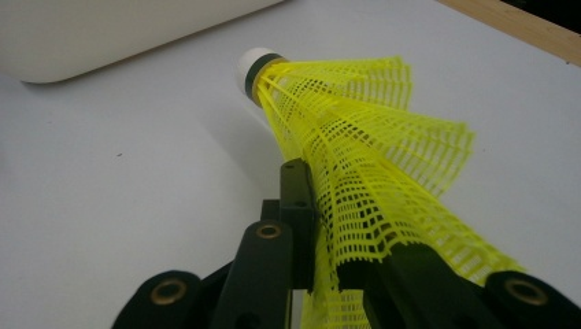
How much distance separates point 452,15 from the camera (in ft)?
0.861

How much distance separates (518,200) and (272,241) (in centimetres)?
15.4

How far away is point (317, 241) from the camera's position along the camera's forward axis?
0.261 feet

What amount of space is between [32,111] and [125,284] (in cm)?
13.3

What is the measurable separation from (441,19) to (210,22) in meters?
0.196

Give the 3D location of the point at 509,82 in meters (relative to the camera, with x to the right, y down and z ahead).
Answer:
(0.157, -0.058, 0.212)

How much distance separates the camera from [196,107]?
0.188m

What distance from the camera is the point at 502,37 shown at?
0.246 m

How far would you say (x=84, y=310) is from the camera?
121 mm

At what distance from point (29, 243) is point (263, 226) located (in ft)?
0.433

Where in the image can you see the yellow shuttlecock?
[356, 137]

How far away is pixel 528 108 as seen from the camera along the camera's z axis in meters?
0.198

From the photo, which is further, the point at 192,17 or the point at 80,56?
the point at 192,17

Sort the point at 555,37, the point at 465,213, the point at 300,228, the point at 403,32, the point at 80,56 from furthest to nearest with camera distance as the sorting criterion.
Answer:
the point at 555,37, the point at 403,32, the point at 80,56, the point at 465,213, the point at 300,228

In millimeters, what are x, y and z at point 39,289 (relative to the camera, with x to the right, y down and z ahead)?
(-106, 53, 125)

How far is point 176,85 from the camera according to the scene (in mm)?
199

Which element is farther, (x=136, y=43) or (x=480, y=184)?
(x=136, y=43)

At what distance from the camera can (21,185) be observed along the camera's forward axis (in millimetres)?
153
